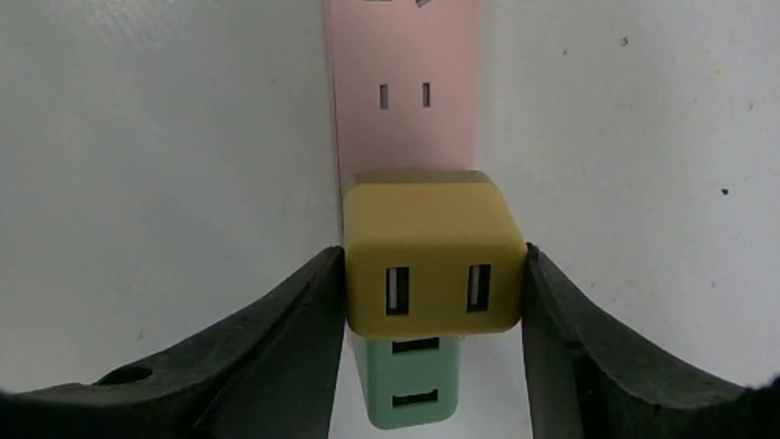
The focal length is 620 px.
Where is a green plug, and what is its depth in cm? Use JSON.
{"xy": [411, 383], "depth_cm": 16.5}
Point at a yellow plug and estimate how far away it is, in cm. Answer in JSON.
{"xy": [433, 255], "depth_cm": 13.2}
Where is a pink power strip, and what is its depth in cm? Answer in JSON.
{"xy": [405, 17], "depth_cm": 17.3}
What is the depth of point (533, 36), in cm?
21.2
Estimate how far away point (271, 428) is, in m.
0.09
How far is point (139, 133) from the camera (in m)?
0.20
